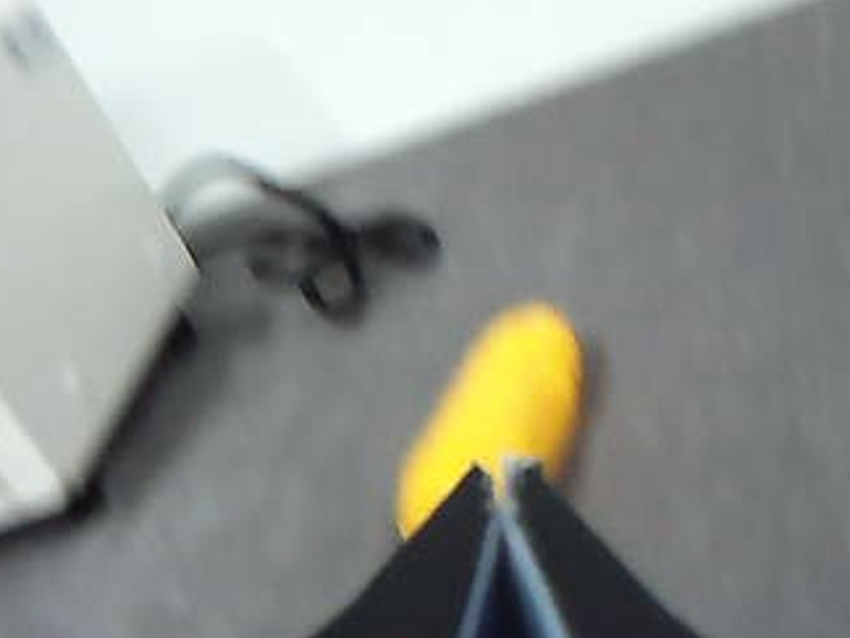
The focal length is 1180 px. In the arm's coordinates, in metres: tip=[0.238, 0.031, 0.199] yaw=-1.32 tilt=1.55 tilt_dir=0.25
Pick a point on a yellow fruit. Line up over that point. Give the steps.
Yellow fruit: pixel (497, 397)
Going straight down, the gripper lands: below the image
Offset right in the image ~ -0.049 m
Offset up in the image ~ 0.265 m
Image right, in the arm's axes = (cos(yaw), sin(yaw)) = (cos(-1.32), sin(-1.32)) = (0.248, -0.969)
Image up, in the arm's axes = (-sin(yaw), cos(yaw)) = (0.969, 0.248)
Move = offset right * image right + offset up * image up = -0.049 * (0.248, -0.969) + 0.265 * (0.969, 0.248) = (0.245, 0.113) m
New position = tip + move = (0.238, 0.031) + (0.245, 0.113) = (0.483, 0.144) m
Length of the move = sqrt(0.245**2 + 0.113**2) = 0.270 m
Lined up before the move (within 0.02 m)? 0.270 >= 0.02, so no
